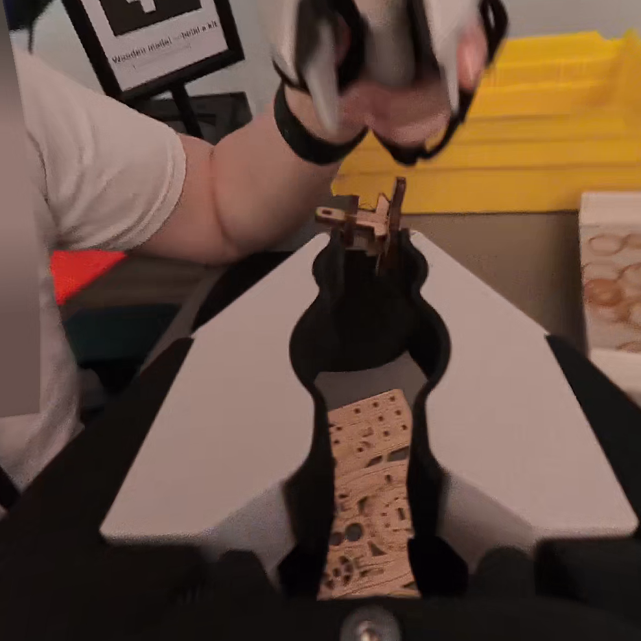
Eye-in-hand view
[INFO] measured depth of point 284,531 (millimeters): 74
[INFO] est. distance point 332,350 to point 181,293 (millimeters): 1100
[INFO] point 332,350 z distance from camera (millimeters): 378
